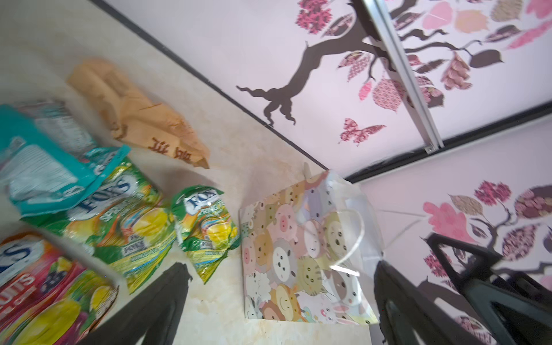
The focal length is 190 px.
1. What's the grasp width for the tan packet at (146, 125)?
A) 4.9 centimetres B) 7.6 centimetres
B) 7.6 centimetres
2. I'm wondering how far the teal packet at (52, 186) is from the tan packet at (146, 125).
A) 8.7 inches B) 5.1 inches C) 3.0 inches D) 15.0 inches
B) 5.1 inches
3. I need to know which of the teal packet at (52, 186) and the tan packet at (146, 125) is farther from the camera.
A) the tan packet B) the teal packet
A) the tan packet
